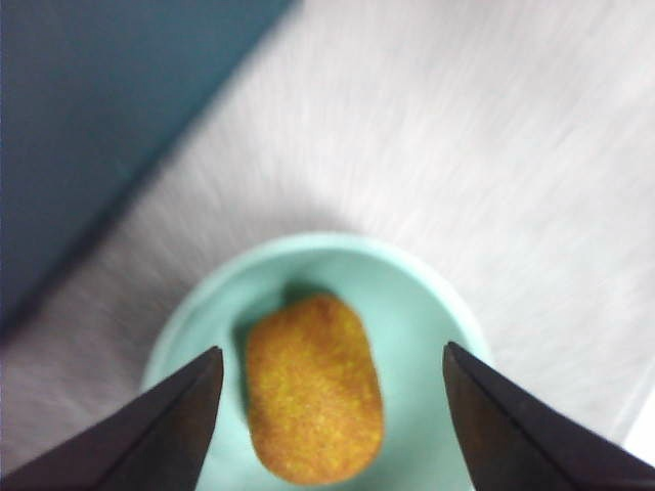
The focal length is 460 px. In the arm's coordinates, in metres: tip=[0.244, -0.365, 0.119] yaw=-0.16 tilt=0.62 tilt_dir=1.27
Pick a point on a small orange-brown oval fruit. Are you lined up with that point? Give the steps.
Small orange-brown oval fruit: at (314, 389)
Spot straight below the gripper: (325, 360)
Offset right in the image ~ -0.004 m
Offset up in the image ~ -0.010 m
Image right, in the arm's axes = (cos(yaw), sin(yaw)) = (cos(-0.16), sin(-0.16)) = (0.987, -0.159)
Image up, in the arm's axes = (-sin(yaw), cos(yaw)) = (0.159, 0.987)
Move = offset right * image right + offset up * image up = -0.004 * (0.987, -0.159) + (-0.010) * (0.159, 0.987) = (-0.006, -0.009) m
Goal = tip + move = (0.244, -0.365) + (-0.006, -0.009) = (0.238, -0.374) m
Distance to move = sqrt((-0.006)**2 + (-0.009)**2) = 0.011 m
Lined up (within 0.02 m)? 0.011 < 0.02, so yes
